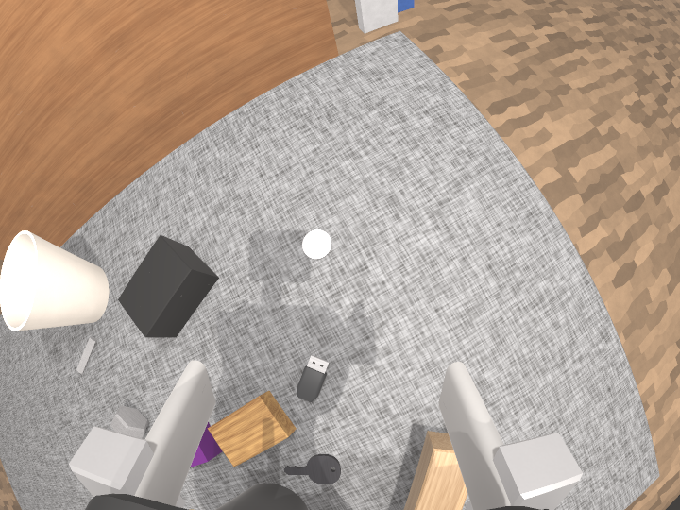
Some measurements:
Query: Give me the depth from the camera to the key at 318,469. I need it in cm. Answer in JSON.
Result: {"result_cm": 21.1}
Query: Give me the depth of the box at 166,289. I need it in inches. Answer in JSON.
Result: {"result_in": 8.5}
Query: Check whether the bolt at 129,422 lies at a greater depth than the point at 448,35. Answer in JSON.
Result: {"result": false}
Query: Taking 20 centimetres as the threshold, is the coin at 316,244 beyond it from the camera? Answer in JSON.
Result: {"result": true}
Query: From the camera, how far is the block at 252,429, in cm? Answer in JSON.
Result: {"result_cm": 20.7}
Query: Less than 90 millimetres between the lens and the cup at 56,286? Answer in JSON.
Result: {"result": false}
